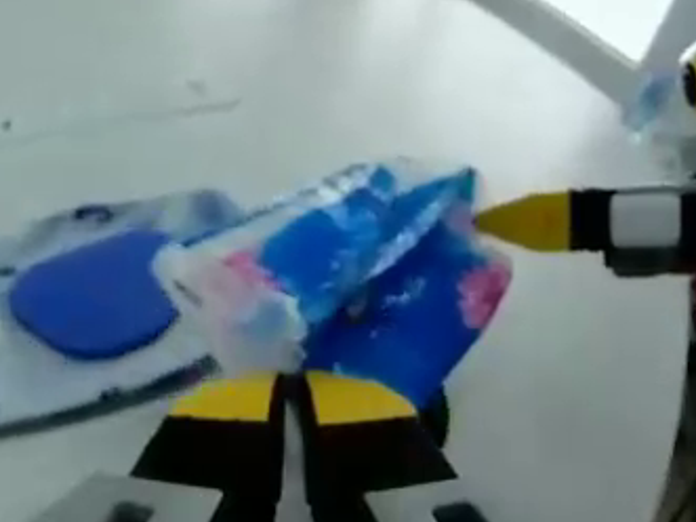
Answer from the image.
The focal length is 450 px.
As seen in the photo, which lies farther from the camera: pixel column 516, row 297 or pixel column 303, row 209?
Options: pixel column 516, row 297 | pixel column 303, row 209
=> pixel column 516, row 297
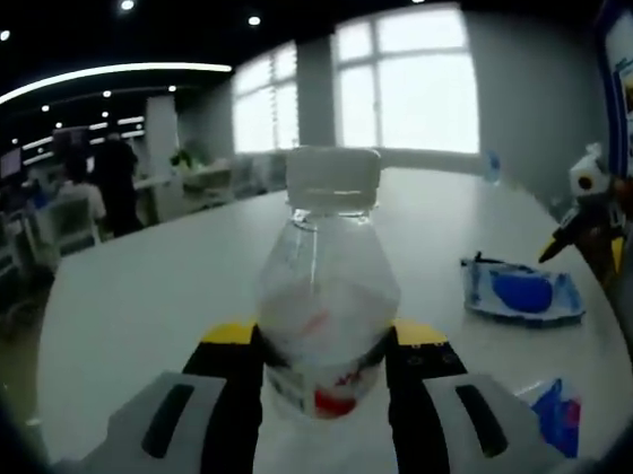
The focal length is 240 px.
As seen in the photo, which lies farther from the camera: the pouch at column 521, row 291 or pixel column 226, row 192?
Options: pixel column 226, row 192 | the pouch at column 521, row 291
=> pixel column 226, row 192
